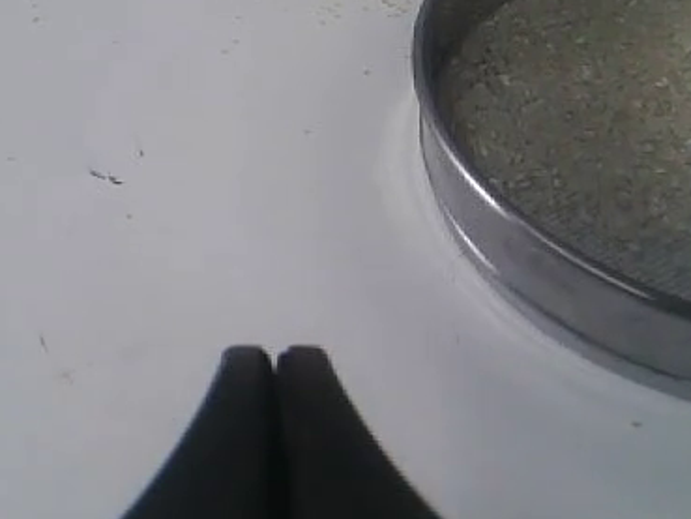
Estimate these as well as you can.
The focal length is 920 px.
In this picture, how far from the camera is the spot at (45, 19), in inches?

It's roughly 15.0in from the lens.

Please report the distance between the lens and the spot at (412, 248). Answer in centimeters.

Looks like 30.2cm.

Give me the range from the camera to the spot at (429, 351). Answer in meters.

It's roughly 0.278m from the lens.

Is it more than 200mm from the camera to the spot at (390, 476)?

no

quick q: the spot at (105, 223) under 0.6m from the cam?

yes

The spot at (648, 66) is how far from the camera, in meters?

Estimated at 0.343m.

